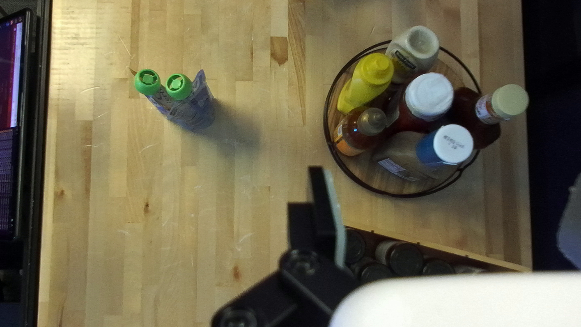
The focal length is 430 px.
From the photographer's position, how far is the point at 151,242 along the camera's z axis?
0.66m

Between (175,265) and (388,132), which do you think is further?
(175,265)

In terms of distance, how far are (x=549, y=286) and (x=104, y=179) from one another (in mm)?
674

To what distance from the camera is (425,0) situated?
0.72m

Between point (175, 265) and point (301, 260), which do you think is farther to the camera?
point (175, 265)

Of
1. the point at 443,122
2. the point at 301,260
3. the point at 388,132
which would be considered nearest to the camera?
the point at 301,260

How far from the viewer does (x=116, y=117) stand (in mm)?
679

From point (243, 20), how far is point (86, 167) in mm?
343

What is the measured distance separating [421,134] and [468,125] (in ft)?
0.19

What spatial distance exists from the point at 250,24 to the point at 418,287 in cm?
66.8

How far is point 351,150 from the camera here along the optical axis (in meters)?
0.60

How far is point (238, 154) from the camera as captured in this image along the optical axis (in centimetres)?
68.1

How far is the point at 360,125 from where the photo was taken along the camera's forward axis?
0.52 m

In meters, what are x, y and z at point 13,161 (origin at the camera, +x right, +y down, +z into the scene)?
(-0.428, -0.003, 0.653)

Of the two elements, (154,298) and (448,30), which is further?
(448,30)

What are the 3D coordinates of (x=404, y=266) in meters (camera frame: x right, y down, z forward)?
(0.148, 0.135, 0.566)

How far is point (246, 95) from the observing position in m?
0.69

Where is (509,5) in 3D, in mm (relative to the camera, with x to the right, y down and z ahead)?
(358, -258, 725)

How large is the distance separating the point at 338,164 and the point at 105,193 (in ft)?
1.20

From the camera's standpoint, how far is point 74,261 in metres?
0.65

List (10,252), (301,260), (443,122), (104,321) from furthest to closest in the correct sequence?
(10,252)
(104,321)
(443,122)
(301,260)

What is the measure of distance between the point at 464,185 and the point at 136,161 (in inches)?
20.43

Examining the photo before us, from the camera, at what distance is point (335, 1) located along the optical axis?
71.4 cm
